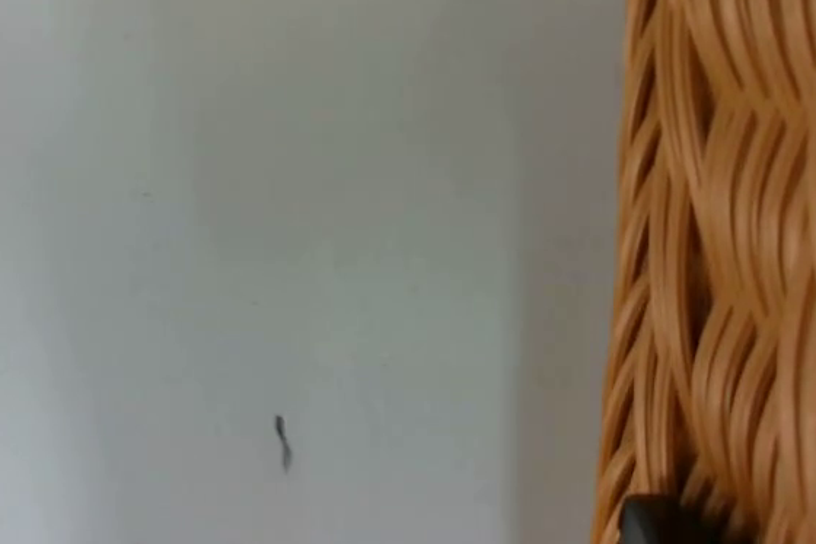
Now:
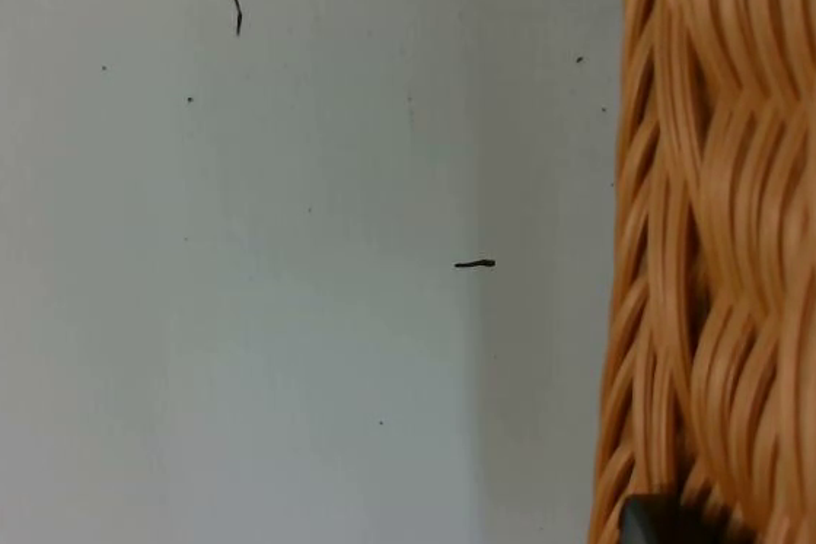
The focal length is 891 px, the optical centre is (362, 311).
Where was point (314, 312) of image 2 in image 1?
out of view
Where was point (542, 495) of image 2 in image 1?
out of view
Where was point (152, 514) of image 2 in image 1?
out of view
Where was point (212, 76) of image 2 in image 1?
[261, 533]
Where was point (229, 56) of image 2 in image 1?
[280, 506]
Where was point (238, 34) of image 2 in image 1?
[288, 479]
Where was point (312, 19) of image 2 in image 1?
[373, 438]
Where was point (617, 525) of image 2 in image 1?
on the gripper
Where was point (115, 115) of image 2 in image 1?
out of view
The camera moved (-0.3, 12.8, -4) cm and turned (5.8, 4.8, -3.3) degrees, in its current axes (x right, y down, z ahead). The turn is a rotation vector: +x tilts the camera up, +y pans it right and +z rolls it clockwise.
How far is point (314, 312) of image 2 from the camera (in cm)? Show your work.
Match in image 1: out of view, so can't triangulate
Depth by eye ≈ 25.3 cm
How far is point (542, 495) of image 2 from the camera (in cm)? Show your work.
Match in image 1: out of view, so can't triangulate
Depth by eye ≈ 30.1 cm
